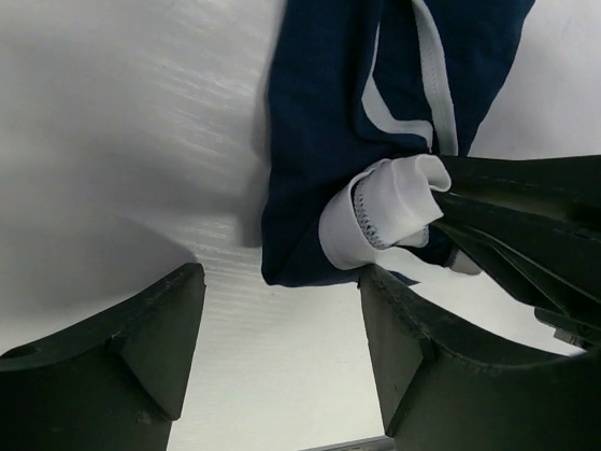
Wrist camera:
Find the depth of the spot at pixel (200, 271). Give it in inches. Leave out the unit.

5.7

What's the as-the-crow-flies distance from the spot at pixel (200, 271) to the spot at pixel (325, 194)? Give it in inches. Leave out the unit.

2.0

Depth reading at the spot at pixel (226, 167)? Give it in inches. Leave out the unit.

5.4

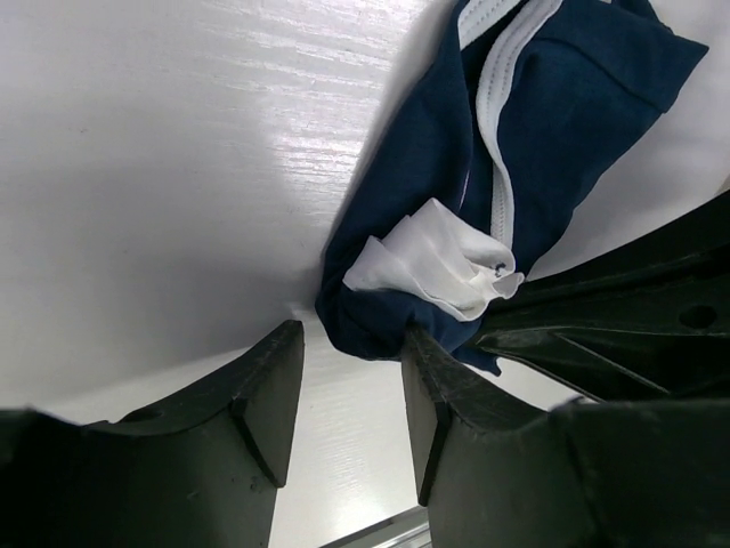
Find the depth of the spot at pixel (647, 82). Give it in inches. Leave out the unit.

5.5

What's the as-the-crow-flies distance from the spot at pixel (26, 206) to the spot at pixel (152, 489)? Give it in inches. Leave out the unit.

2.9

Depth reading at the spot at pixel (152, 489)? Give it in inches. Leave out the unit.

2.1

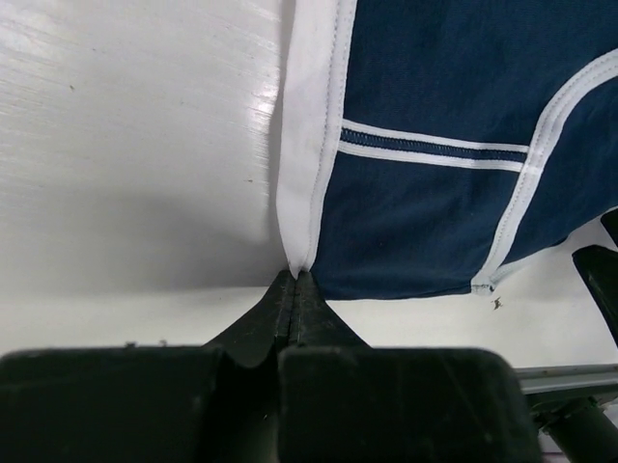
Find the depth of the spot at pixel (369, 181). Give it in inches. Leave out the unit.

5.0

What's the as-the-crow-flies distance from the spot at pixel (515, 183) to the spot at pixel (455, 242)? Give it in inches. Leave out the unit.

1.3

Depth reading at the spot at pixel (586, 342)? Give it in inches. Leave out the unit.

12.5

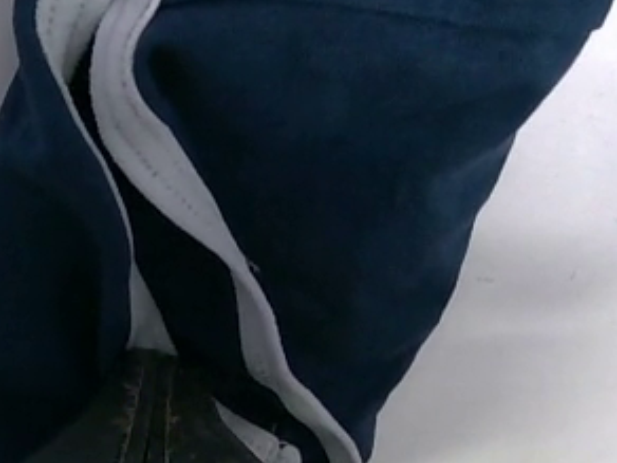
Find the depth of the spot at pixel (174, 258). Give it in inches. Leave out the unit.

5.0

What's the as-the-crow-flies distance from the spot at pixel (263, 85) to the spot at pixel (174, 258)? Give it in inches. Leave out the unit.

1.2

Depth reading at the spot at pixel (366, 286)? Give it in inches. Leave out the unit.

5.7

